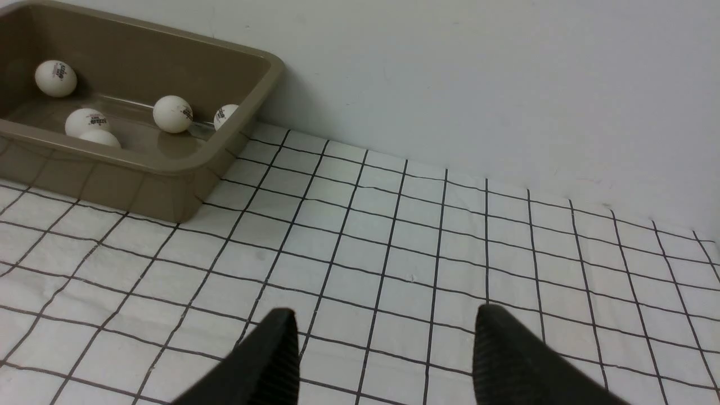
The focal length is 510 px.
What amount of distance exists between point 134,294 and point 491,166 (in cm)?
38.9

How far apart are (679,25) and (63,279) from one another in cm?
55.9

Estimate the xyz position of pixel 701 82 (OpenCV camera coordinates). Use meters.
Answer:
(0.310, -0.121, 0.480)

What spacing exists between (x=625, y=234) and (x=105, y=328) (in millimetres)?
507

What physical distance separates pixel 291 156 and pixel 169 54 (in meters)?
0.17

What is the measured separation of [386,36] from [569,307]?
0.31 meters

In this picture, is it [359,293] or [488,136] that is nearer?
[359,293]

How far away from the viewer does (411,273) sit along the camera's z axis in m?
0.46

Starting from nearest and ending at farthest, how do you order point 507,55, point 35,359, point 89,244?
point 35,359 < point 89,244 < point 507,55

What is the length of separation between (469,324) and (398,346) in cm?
6.9

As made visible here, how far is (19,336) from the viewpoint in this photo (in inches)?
14.06

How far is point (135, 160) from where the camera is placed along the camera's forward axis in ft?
1.27

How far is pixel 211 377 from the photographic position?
0.09 metres

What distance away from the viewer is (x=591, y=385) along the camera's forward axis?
0.264ft

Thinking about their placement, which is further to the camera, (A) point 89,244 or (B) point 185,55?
(B) point 185,55

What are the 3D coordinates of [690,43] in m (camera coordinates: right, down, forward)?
(0.288, -0.151, 0.461)

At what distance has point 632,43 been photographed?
1.543ft

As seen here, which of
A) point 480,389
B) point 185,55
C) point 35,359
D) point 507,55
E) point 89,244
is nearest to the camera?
point 480,389

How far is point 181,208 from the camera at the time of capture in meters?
0.45

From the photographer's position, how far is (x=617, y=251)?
53.3 cm

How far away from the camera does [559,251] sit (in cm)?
52.0

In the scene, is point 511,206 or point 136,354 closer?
point 136,354

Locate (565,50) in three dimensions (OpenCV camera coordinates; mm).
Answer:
(184, -152, 486)
